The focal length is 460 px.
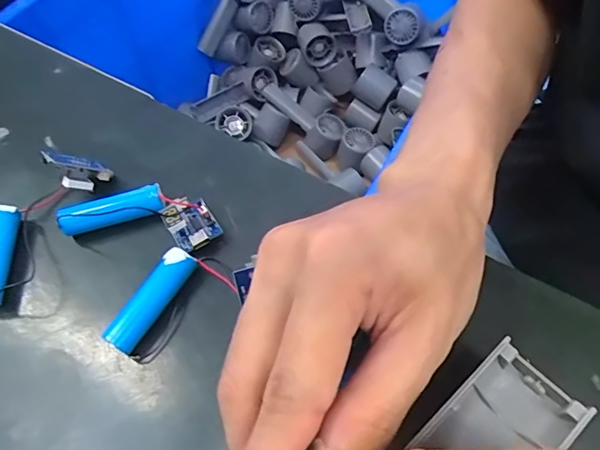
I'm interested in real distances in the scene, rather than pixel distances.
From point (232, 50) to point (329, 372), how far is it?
0.765 meters

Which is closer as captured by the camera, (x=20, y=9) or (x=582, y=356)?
(x=582, y=356)

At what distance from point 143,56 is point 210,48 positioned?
0.112 m

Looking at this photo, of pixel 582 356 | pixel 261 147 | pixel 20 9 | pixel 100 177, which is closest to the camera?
pixel 582 356

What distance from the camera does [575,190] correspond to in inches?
12.37

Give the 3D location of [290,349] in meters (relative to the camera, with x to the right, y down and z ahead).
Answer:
(-0.003, 0.035, 0.132)

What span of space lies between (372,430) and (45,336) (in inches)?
6.23

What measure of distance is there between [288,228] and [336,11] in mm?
683

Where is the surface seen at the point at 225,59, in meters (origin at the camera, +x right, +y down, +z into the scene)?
(-0.130, -0.288, 0.809)

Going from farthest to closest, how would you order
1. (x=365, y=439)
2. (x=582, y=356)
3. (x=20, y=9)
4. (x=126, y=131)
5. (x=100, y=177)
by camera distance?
(x=20, y=9)
(x=126, y=131)
(x=100, y=177)
(x=582, y=356)
(x=365, y=439)

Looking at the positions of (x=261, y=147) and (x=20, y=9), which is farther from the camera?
(x=261, y=147)

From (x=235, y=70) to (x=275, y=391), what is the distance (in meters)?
0.771

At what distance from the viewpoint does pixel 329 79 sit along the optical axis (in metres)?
0.785

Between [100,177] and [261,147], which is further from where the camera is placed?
[261,147]

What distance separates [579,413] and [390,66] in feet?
2.290

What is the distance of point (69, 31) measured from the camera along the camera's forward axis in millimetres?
592

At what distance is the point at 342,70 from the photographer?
768 millimetres

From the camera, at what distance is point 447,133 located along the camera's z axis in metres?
0.217

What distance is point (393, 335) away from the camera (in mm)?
147

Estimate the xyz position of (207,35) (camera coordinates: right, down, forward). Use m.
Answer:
(-0.152, -0.312, 0.765)

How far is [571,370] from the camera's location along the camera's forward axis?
0.190m

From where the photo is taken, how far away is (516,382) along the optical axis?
6.63 inches

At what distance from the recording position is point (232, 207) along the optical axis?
0.800 ft
